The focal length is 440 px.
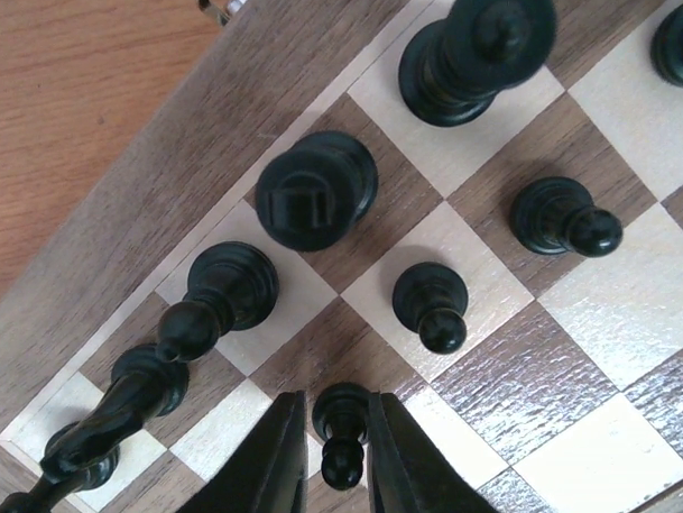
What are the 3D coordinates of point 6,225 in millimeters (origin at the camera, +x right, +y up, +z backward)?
(-97, 9, -124)

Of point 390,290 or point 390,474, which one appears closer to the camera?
point 390,474

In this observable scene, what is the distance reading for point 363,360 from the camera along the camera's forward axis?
10.1 centimetres

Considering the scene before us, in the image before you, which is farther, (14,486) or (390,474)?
(14,486)

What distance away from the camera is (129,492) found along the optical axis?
114 millimetres

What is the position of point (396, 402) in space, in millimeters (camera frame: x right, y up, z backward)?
(11, -28, -85)

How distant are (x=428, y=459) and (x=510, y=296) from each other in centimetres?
4.5

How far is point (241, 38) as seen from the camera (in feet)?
0.282

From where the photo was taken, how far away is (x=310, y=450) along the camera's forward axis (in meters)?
0.108

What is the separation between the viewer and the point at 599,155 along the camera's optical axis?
8.7 centimetres

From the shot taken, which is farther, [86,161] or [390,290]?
[86,161]

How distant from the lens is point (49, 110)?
116mm

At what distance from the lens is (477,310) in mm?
96

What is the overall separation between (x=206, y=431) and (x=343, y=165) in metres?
0.084

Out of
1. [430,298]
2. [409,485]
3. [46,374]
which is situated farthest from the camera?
[46,374]

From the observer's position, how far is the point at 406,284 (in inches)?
3.57

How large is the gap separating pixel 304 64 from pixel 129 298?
0.213 ft

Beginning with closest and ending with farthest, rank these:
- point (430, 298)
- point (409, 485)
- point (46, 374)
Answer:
point (409, 485), point (430, 298), point (46, 374)

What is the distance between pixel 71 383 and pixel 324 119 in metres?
0.089

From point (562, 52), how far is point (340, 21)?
0.043 meters

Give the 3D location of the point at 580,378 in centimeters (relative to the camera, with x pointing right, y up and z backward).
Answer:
(5.4, -2.7, -9.8)

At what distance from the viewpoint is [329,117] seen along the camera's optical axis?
0.089 meters

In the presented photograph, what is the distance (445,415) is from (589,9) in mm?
88
